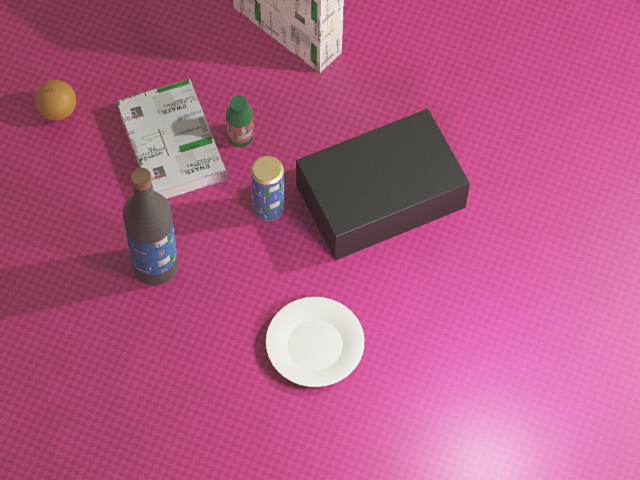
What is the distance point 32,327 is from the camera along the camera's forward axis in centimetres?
309.5

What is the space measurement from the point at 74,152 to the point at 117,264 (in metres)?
0.23

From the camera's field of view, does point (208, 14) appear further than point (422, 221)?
Yes

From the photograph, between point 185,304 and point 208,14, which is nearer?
point 185,304

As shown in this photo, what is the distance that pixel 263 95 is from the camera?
3300 mm

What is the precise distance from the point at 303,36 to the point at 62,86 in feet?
1.37

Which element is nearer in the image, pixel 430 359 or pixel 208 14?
pixel 430 359

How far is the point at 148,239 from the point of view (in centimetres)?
298.4

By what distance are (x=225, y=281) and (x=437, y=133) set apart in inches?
16.87

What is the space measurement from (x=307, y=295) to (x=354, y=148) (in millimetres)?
256

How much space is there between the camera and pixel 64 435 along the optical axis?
301.0cm

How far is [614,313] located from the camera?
3116 mm

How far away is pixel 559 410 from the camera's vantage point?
303.7cm

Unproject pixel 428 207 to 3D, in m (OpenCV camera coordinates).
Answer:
(0.178, -0.053, 3.136)

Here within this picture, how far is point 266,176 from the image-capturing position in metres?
3.07

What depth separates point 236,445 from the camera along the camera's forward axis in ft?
9.86

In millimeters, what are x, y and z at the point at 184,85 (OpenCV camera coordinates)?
(-232, -265, 3270)
